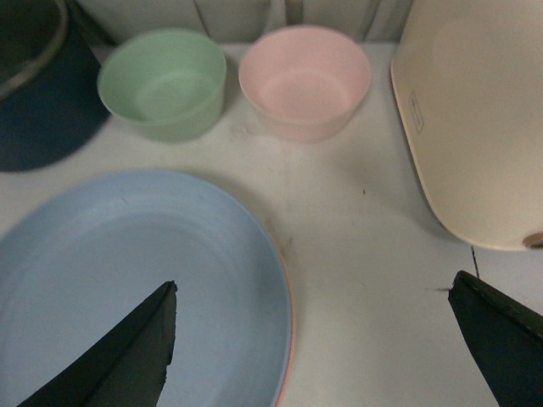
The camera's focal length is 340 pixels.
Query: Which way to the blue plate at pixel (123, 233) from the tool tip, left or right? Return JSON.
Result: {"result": "left"}
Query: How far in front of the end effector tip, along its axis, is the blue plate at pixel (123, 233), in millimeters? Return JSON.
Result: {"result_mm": 155}
